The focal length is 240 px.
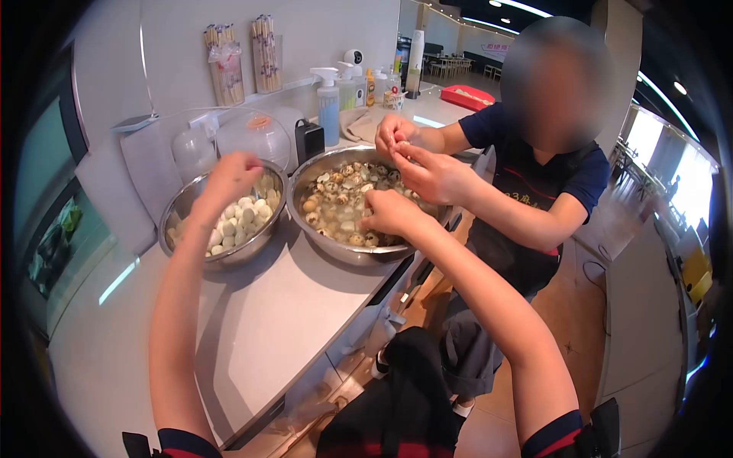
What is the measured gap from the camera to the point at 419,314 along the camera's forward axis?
116.4cm

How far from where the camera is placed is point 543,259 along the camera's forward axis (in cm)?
58.5

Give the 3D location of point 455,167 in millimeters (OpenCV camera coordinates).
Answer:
(119, -85, 309)

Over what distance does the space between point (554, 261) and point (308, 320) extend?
0.742m

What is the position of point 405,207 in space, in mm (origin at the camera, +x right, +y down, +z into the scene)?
(45, -27, 310)

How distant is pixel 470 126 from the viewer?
1.942 feet

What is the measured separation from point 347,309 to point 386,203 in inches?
6.60

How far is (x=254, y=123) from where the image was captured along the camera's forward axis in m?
0.520

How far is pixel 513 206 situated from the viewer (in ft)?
1.135

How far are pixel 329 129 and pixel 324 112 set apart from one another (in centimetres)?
5.4

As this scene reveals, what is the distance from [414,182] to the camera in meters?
0.336

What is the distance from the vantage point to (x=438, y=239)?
0.271 meters

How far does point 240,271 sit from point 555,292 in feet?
5.784

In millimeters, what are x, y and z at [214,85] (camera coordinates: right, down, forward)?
(-407, -368, 421)

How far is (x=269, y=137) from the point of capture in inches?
21.49

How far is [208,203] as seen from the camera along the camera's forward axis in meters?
0.232
